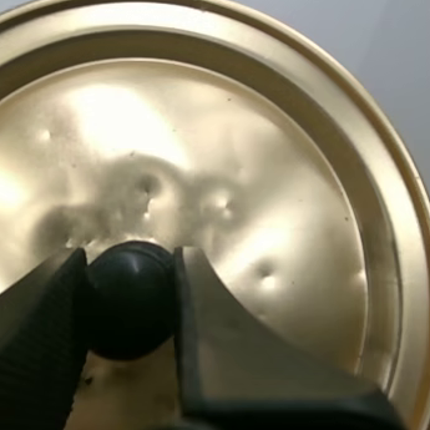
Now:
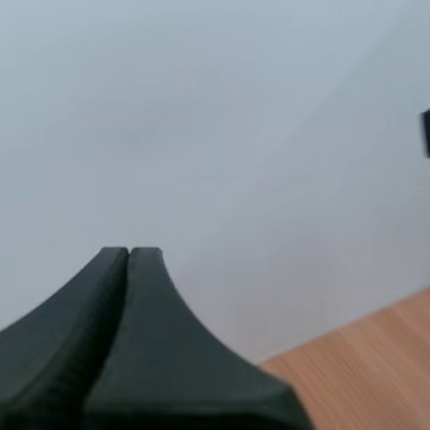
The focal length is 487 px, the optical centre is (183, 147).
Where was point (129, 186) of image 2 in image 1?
hidden
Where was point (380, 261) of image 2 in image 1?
hidden
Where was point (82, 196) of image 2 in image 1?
hidden
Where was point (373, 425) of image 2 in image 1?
out of view
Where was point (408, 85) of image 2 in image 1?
hidden
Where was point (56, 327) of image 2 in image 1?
on the gripper
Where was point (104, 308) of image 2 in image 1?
on the gripper
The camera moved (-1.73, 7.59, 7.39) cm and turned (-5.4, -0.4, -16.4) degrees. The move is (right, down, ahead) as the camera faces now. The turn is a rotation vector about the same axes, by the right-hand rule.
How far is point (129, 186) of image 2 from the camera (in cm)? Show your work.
Same point in image 1: hidden, so can't triangulate
Depth by eye ~ 44.7 cm
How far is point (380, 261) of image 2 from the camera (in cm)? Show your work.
Same point in image 1: hidden, so can't triangulate
Depth by eye ~ 60.8 cm
